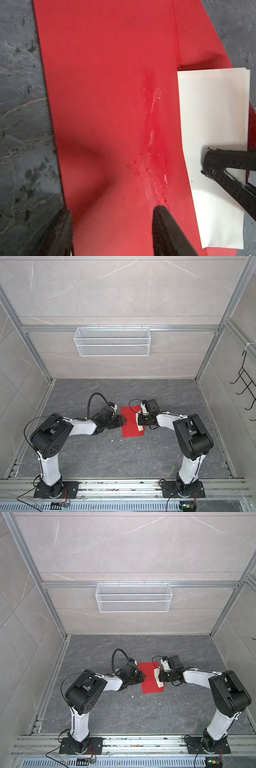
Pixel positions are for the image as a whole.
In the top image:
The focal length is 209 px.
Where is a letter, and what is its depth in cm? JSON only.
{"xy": [214, 107], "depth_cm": 15.1}
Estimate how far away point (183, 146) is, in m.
0.157
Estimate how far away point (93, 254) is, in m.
0.104
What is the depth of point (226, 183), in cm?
15.1
